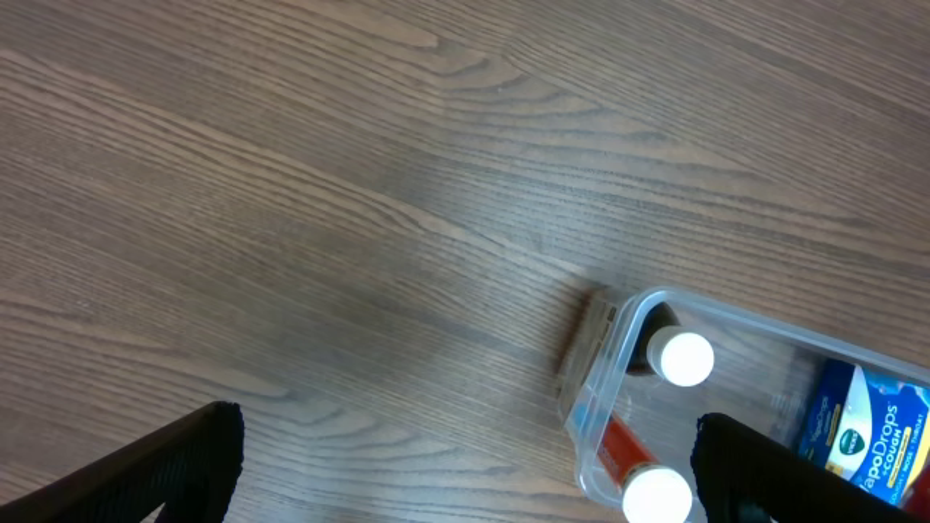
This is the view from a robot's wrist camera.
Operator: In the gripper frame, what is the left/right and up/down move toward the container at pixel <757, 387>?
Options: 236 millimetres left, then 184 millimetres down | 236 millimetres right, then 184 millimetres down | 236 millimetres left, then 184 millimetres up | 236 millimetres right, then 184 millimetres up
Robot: 236 millimetres right, then 184 millimetres down
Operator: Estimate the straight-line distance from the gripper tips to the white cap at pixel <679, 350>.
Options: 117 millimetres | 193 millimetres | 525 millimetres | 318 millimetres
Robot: 193 millimetres
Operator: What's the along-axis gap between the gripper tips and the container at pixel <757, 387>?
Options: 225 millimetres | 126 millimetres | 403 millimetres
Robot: 225 millimetres
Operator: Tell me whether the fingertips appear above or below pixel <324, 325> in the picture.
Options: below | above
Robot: below
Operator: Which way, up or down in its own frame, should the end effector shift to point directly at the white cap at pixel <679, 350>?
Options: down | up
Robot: down
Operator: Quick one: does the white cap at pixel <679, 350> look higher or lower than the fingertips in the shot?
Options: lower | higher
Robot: higher
